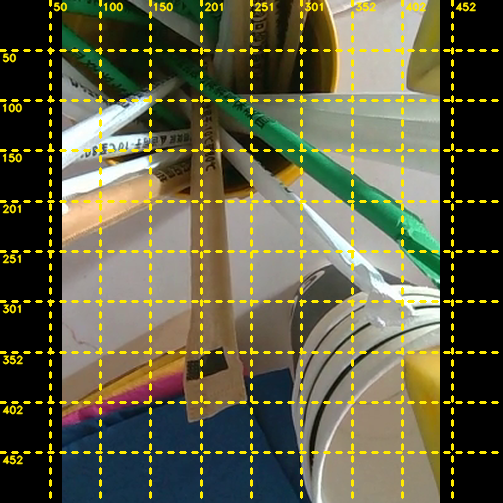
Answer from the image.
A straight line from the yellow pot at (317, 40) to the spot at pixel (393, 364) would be 11.3 cm long.
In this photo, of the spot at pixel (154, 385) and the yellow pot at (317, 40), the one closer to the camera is the yellow pot at (317, 40).
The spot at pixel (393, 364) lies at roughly 13.0 cm from the camera.
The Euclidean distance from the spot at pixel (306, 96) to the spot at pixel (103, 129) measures 7.0 cm.
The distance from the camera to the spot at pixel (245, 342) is 29.7 cm.
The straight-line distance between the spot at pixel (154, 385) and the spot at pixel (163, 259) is 7.7 cm.
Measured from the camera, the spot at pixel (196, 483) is 24.1 cm away.
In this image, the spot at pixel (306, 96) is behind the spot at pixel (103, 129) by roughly 3.7 cm.
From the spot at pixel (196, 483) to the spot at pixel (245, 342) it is 8.4 cm.
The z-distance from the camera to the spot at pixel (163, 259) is 28.5 cm.
